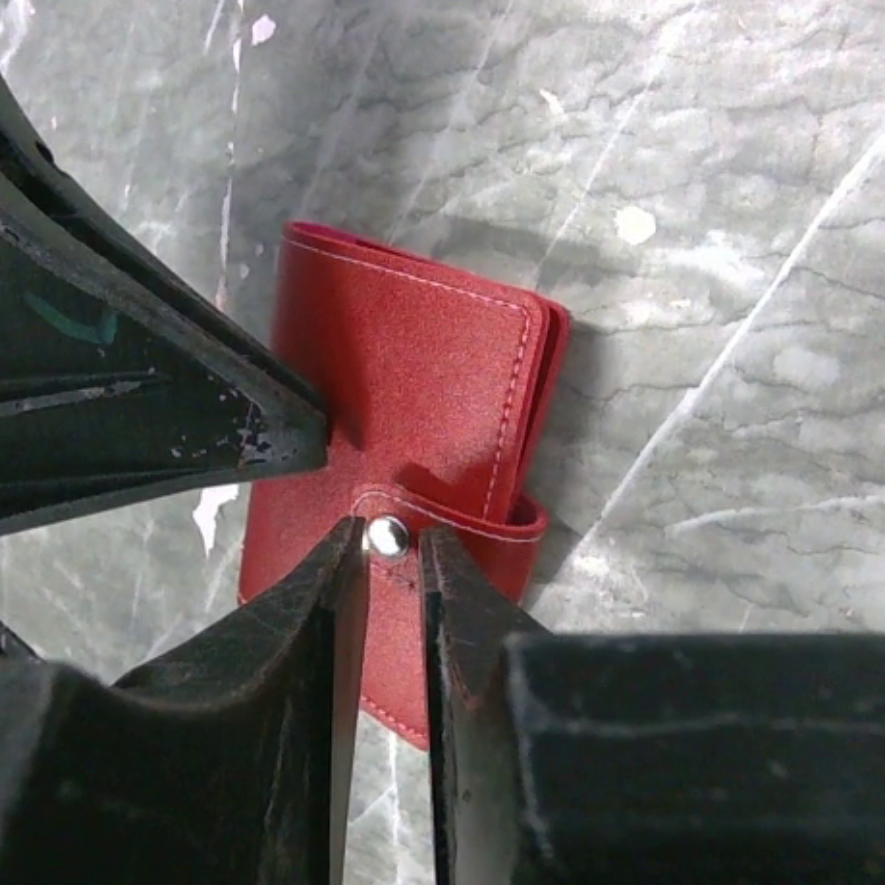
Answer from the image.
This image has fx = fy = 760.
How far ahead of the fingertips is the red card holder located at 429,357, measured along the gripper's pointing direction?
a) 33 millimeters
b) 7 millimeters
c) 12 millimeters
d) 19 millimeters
a) 33 millimeters
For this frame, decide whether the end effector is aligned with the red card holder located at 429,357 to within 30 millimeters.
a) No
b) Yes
b) Yes
